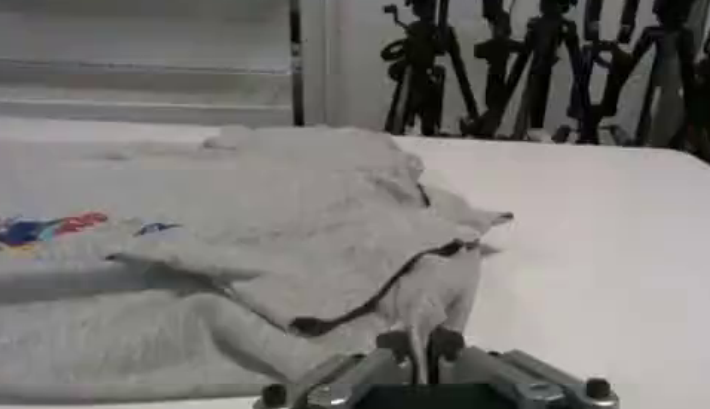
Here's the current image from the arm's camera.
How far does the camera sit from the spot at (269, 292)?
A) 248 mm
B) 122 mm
A)
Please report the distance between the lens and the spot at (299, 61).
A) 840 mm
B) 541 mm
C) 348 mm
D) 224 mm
A)
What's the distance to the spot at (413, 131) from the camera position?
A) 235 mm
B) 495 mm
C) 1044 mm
C)
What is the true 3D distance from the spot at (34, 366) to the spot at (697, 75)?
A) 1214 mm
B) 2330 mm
A)
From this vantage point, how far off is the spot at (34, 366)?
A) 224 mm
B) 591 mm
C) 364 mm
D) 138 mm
A)
